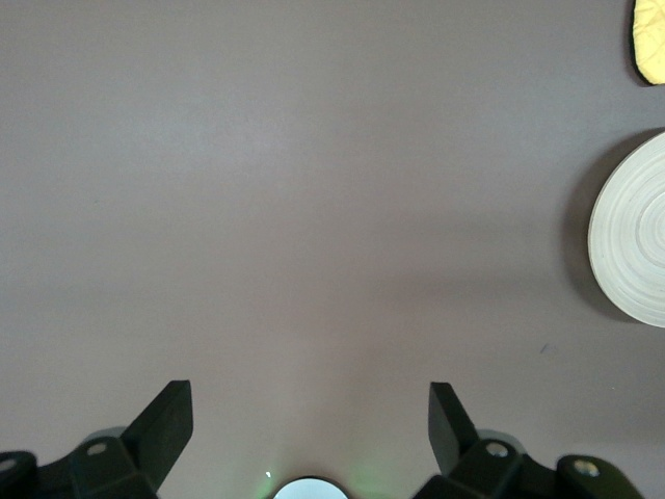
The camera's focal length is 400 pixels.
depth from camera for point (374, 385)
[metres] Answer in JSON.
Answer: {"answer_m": 0.671}
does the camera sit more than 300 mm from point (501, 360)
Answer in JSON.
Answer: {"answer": true}
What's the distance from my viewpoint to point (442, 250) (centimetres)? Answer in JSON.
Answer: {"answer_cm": 62.2}
